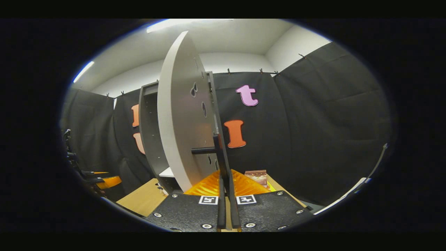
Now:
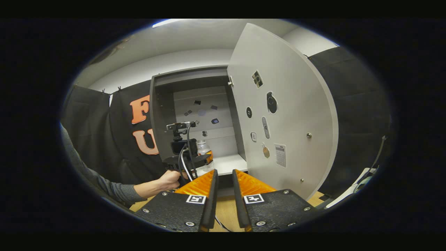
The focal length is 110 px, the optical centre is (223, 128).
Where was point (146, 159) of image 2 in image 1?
[144, 158]
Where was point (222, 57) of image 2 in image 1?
[220, 62]
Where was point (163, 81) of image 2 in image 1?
[151, 91]
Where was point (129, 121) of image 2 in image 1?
[130, 123]
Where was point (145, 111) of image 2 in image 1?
hidden
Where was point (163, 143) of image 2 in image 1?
[149, 145]
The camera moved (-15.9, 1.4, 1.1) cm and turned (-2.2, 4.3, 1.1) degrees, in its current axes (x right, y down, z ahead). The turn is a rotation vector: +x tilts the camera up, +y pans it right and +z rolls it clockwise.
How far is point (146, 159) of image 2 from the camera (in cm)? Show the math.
Same point in image 1: (144, 158)
Lens distortion: too large to triangulate
Estimated depth ≈ 91.5 cm
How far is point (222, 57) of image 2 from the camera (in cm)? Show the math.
Same point in image 1: (220, 62)
Lens distortion: too large to triangulate
Estimated depth ≈ 141.9 cm
